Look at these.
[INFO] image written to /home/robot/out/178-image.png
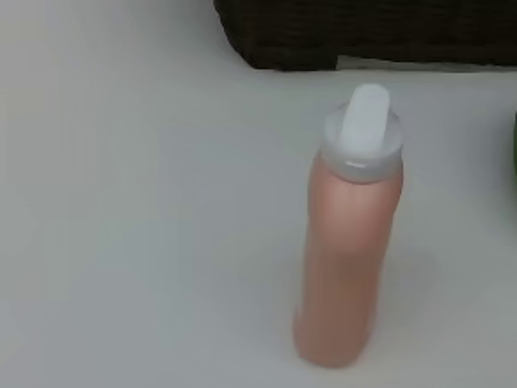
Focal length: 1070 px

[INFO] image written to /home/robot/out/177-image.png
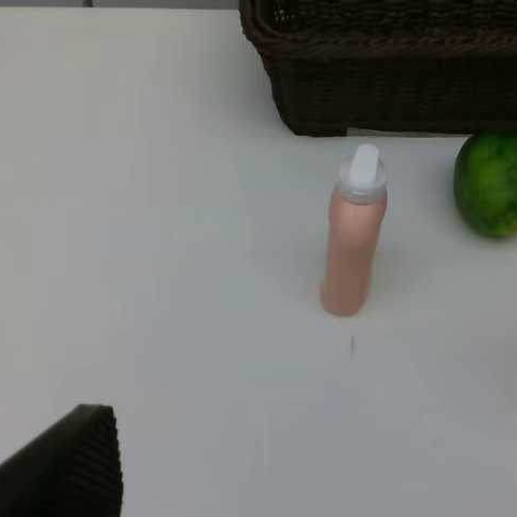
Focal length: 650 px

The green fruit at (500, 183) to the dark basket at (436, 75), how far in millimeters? 99 millimetres
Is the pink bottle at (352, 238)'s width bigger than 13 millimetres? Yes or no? yes
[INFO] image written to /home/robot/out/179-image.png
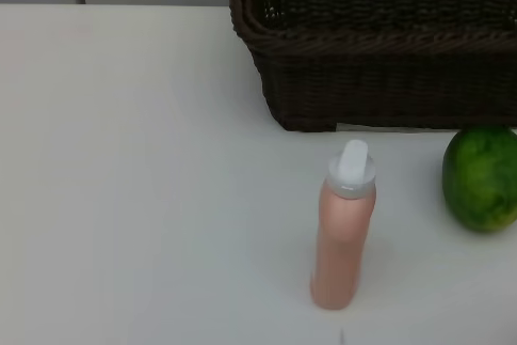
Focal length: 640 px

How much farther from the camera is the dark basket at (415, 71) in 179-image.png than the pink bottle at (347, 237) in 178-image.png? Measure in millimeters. 113 millimetres
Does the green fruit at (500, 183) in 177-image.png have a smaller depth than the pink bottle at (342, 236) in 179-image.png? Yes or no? no
